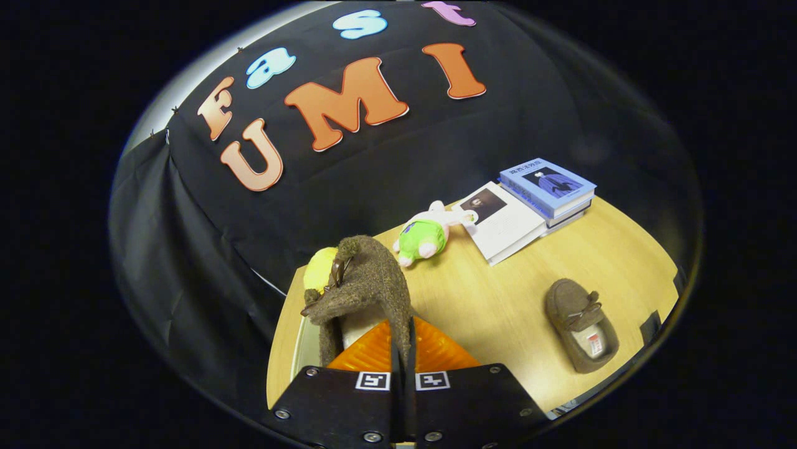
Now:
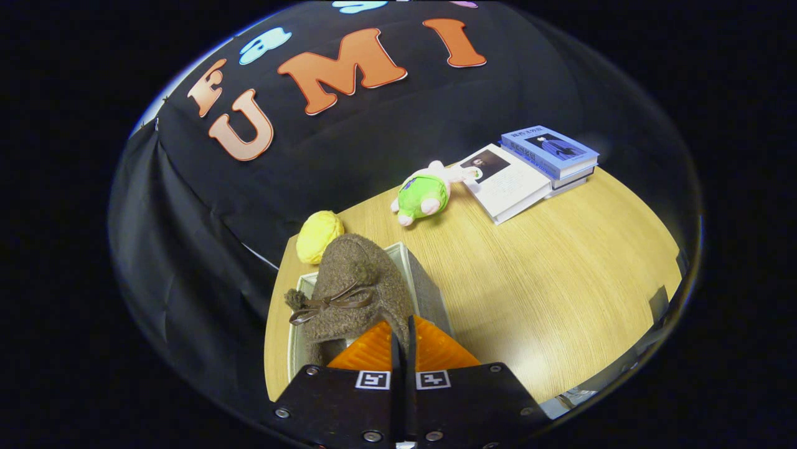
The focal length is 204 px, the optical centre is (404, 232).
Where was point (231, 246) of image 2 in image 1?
[240, 270]
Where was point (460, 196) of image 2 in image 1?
[458, 236]
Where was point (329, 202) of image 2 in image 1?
[335, 238]
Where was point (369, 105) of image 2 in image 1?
[373, 142]
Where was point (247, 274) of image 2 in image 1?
[254, 297]
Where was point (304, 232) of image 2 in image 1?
[311, 266]
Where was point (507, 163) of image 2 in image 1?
[503, 203]
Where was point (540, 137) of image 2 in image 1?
[538, 172]
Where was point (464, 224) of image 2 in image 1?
[461, 265]
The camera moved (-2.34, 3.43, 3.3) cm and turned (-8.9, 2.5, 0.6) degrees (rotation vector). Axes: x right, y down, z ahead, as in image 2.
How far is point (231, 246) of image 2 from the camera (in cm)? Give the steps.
Same point in image 1: (240, 270)
Lens distortion: too large to triangulate
Depth by eye ≈ 72.3 cm
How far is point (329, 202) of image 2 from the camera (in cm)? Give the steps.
Same point in image 1: (335, 238)
Lens distortion: small
Without the rotation = (335, 238) rotated by (8.9, -2.5, -0.6) degrees = (324, 207)
Parallax in x = 324 - 329 = -5 px, too small to triangulate
Depth by eye ≈ 79.4 cm
